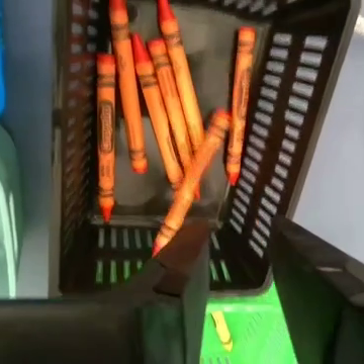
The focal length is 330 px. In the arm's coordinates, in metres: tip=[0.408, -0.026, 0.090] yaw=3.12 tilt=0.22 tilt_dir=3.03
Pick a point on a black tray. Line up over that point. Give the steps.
Black tray: pixel (289, 111)
Going straight down, the gripper lands at: (195, 160)
Gap right in the picture ≈ 0.043 m
Gap up in the picture ≈ 0.030 m
Picture right, in the arm's axes = (cos(yaw), sin(yaw)) = (cos(3.12), sin(3.12)) = (-1.000, 0.022)
Picture up, in the arm's axes = (-sin(yaw), cos(yaw)) = (-0.022, -1.000)
Move = gap right × picture right + gap up × picture up = 0.043 × (-1.000, 0.022) + 0.030 × (-0.022, -1.000) = (-0.044, -0.029) m
Target = tip + move = (0.408, -0.026) + (-0.044, -0.029) = (0.364, -0.055) m
Distance to move = √((-0.044)² + (-0.029)²) = 0.053 m
Lined up before the move (within 0.02 m)? 0.053 ≥ 0.02, so no
